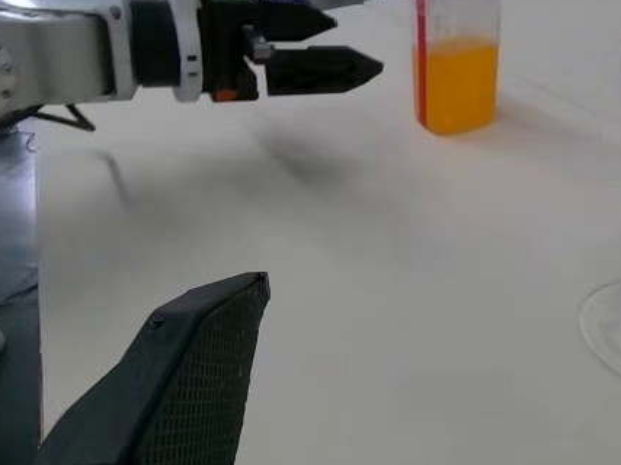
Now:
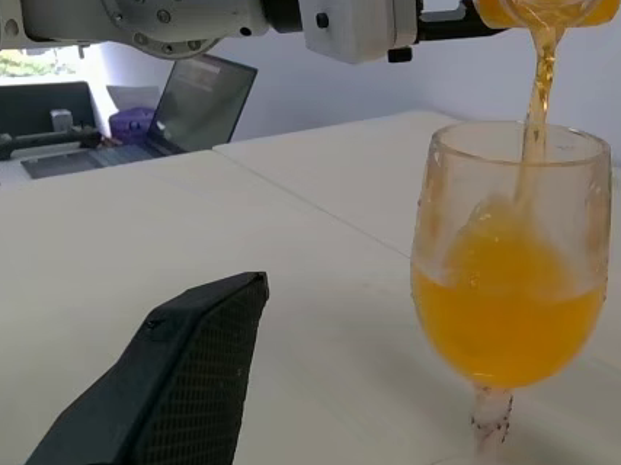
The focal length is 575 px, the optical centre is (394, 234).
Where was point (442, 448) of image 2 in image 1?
[615, 271]
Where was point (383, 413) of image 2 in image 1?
[552, 237]
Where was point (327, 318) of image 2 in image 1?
[491, 152]
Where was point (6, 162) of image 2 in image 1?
hidden
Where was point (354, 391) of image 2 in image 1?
[521, 216]
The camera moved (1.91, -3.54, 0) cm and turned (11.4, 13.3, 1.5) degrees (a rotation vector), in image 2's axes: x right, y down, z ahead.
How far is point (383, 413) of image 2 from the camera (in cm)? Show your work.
Same point in image 1: (552, 237)
Lens distortion: small
Corrected for the turn = (552, 237) rotated by (-11.4, -13.3, -1.5) degrees = (418, 349)
Shift in y = 349 - 413 = -64 px
Pixels from centre = 349 - 234 = 115 px
Depth = (focal length * move down - pixels from centre * move ahead) / shift = (575 * (-3.54) - 115 * 0) / (-64) = (-2035.5 - 0) / (-64) = -2035.5 / (-64) = 31.8 cm
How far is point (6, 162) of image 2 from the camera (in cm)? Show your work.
Same point in image 1: hidden, so can't triangulate
Estimated depth: about 99.6 cm
